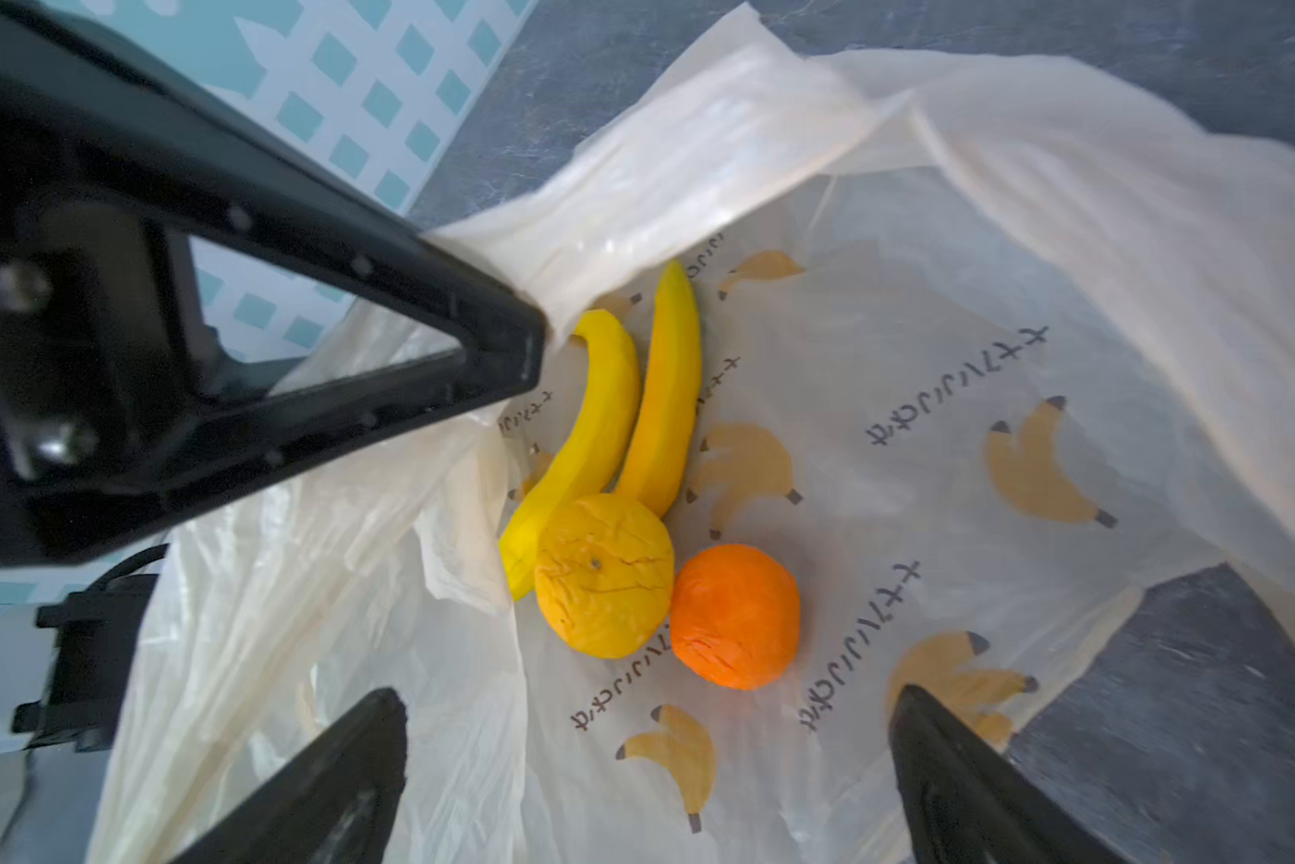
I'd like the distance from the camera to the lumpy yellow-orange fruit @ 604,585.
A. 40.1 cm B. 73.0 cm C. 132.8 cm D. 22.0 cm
D.
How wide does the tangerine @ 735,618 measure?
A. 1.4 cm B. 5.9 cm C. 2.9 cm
B.
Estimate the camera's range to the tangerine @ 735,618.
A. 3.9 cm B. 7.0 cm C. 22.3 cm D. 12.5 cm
C.
